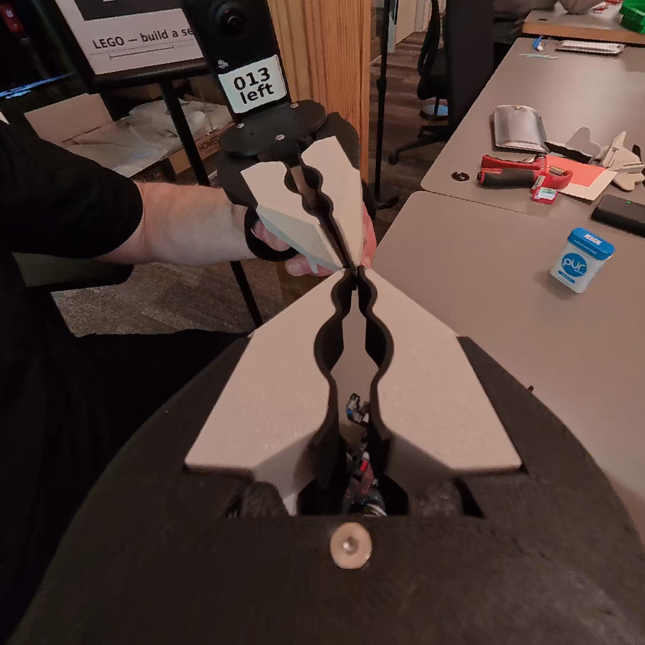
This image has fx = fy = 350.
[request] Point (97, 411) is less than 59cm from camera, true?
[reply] Yes.
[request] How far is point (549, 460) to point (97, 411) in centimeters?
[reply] Roughly 41.9cm in a straight line.
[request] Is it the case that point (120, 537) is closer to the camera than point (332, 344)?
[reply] Yes.
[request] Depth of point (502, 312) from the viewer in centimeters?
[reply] Point (502, 312) sits about 43.2cm away.
